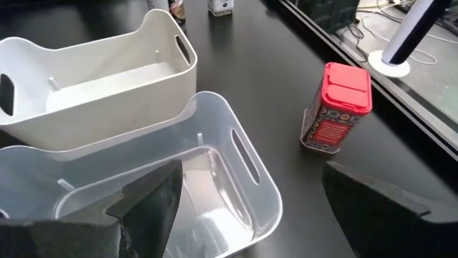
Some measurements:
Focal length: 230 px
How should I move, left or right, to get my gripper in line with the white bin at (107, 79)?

left

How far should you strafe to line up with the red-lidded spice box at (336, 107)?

3.5 inches right

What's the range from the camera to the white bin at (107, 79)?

13.2 inches

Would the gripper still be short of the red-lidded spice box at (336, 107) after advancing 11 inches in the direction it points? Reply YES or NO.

NO

